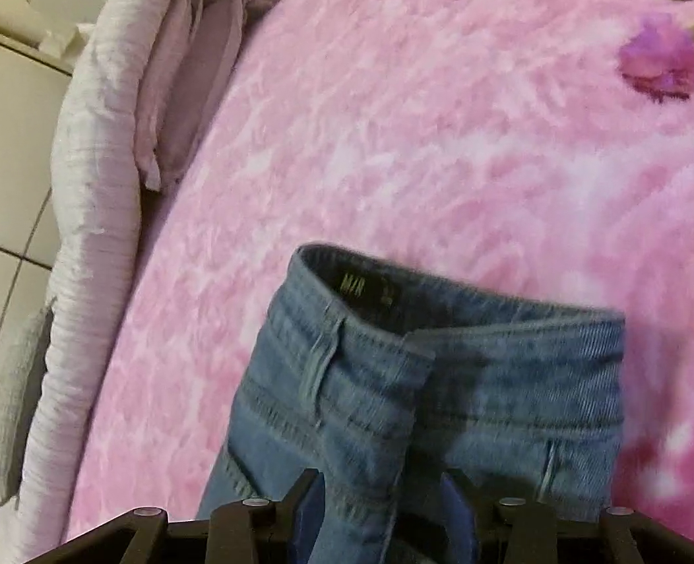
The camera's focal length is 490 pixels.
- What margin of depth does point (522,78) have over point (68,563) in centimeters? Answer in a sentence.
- Point (522,78) is more remote from the camera than point (68,563) by 20.0cm.
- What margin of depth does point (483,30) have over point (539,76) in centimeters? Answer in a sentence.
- Point (483,30) is more remote from the camera than point (539,76) by 5.6cm.
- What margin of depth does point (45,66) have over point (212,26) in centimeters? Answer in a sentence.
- Point (45,66) is more remote from the camera than point (212,26) by 74.6cm.
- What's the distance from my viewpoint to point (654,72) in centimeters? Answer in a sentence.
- The distance between the lens and point (654,72) is 19.2cm.
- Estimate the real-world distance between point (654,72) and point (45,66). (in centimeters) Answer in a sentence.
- In the real scene, point (654,72) and point (45,66) are separated by 202.2cm, point to point.
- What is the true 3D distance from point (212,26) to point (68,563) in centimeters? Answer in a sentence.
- The real-world distance between point (212,26) and point (68,563) is approximately 88.5cm.
